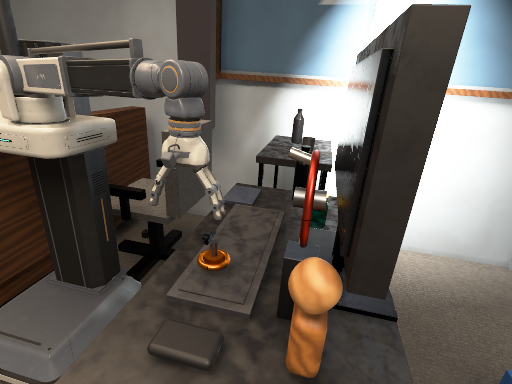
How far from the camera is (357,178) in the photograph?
43.7 centimetres

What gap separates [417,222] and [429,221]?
83mm

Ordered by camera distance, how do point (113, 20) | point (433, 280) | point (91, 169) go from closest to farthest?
point (91, 169)
point (433, 280)
point (113, 20)

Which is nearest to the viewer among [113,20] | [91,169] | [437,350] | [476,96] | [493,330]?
[91,169]

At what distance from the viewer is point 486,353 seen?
1.466 metres

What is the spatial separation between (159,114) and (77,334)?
177.2cm

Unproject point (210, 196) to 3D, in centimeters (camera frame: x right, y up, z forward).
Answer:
(-8.8, -0.9, 55.9)

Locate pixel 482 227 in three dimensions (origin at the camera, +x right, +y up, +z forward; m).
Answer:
(1.683, -0.264, 2.140)

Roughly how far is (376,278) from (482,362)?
151.7 cm

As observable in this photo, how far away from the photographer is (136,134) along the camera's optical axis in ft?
7.280

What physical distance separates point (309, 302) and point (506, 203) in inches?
91.81

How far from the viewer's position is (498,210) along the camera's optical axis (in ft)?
6.803

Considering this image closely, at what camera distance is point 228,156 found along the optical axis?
2.412 meters

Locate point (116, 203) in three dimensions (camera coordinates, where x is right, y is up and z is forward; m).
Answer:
(-0.809, -0.067, 1.670)

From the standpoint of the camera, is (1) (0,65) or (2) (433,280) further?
(2) (433,280)

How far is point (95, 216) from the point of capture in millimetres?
1229

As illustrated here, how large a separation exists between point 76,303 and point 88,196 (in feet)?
1.607

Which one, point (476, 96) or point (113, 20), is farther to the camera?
point (113, 20)

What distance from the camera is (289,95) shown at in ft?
6.984

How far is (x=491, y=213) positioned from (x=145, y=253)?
247.6cm

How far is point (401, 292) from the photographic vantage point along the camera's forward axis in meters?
1.858

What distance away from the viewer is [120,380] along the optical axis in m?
0.492

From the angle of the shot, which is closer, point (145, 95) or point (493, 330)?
point (145, 95)
